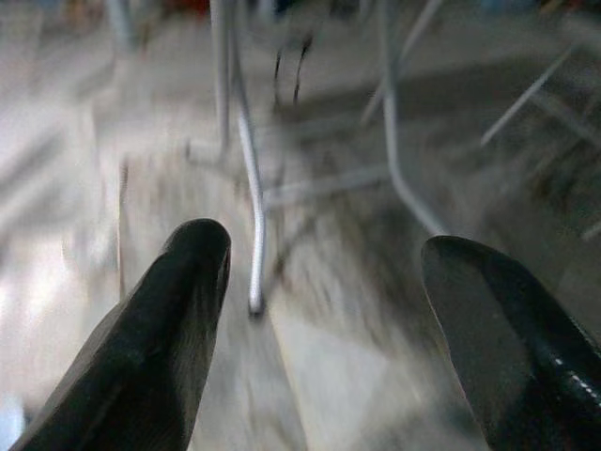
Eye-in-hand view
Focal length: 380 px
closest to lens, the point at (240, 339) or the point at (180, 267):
point at (180, 267)
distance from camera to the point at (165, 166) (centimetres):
109.8
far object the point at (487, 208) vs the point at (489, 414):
point at (487, 208)
